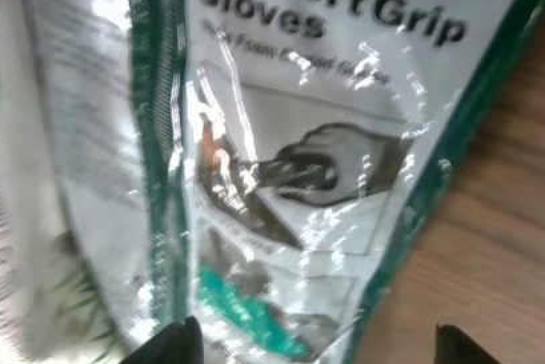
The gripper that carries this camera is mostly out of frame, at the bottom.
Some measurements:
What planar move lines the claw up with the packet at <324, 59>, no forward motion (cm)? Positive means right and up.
+0.4, +5.9
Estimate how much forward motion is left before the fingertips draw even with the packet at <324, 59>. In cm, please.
1.5
